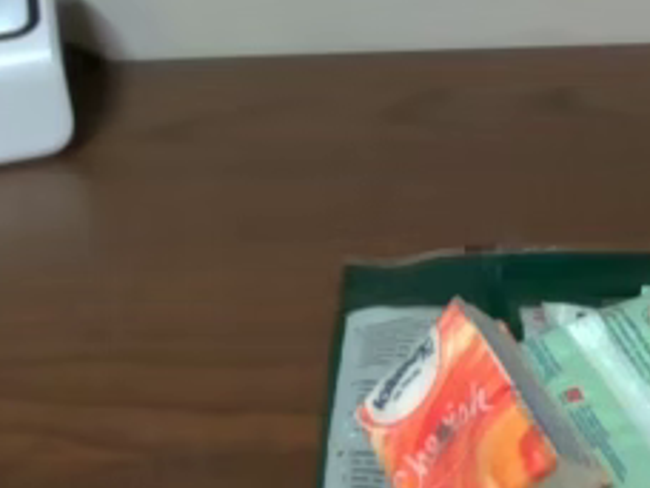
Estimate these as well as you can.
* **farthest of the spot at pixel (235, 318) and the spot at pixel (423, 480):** the spot at pixel (235, 318)
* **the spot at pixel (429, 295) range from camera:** 0.38 m
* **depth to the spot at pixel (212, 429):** 0.34 m
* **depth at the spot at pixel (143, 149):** 0.52 m
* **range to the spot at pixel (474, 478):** 0.25 m
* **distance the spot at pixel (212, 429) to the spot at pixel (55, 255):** 0.14 m
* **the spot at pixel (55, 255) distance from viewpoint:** 0.44 m
